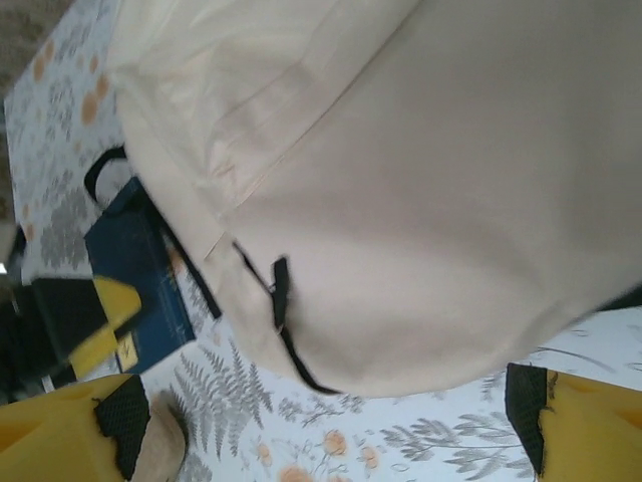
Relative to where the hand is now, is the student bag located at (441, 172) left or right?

right

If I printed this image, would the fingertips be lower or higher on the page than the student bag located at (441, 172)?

lower

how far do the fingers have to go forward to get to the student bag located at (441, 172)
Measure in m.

~0.105 meters

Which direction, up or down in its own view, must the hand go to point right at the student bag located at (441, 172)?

up

